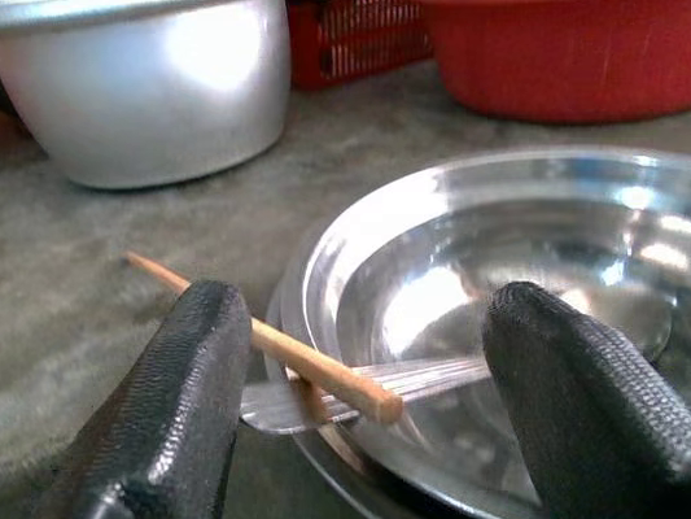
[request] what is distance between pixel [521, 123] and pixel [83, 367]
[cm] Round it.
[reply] 32 centimeters
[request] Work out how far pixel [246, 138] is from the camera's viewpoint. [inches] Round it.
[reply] 14 inches
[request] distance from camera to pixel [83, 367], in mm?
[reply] 204 millimeters
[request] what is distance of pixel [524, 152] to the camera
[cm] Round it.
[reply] 20 centimeters
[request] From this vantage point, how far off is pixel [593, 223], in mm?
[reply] 188 millimeters
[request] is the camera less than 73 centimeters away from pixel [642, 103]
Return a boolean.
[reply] true
